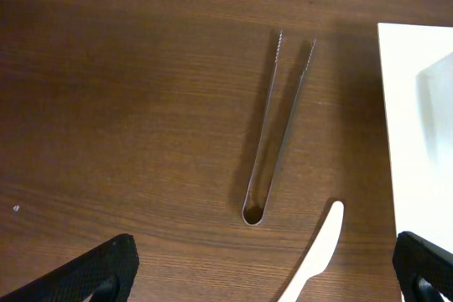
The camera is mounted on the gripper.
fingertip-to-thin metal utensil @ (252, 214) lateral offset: 15 mm to the left
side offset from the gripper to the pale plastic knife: 53 mm to the right
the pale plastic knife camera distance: 273 mm
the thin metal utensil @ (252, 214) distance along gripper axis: 155 mm
